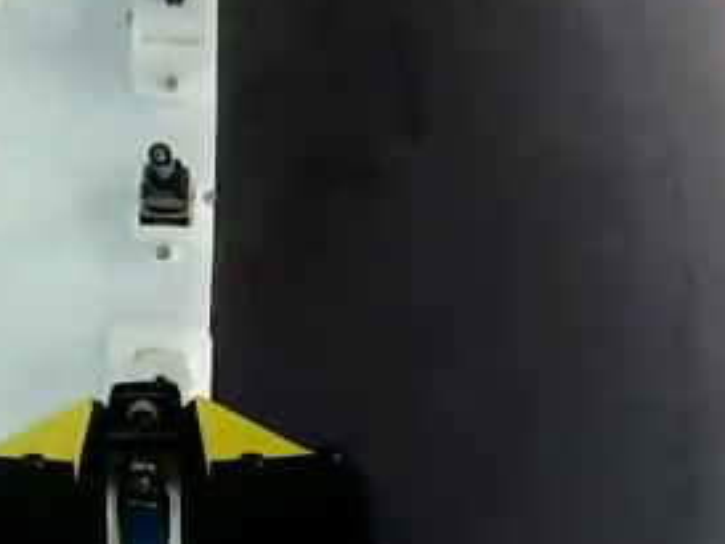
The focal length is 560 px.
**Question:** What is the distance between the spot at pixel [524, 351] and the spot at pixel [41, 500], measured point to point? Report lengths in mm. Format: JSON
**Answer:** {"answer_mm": 211}

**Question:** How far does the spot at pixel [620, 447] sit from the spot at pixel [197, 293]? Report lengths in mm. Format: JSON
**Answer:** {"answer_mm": 225}

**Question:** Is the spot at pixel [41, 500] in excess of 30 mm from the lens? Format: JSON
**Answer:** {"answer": true}

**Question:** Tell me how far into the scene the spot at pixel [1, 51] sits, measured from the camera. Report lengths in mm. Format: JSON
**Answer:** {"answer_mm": 167}

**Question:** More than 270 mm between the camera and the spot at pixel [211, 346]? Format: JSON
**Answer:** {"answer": false}

